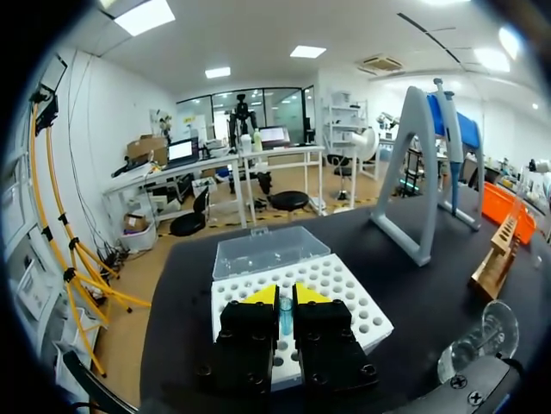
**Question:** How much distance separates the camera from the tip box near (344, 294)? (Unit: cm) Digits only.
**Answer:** 13.9

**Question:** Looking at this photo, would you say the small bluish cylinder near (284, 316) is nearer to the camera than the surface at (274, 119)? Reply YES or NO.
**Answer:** YES.

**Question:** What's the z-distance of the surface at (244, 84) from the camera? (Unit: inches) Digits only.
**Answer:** 173.4

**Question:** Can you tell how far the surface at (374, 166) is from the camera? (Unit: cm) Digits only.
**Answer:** 364.8

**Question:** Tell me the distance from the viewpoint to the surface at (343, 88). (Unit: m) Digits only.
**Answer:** 3.850

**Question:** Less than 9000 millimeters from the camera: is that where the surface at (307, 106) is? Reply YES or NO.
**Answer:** YES.

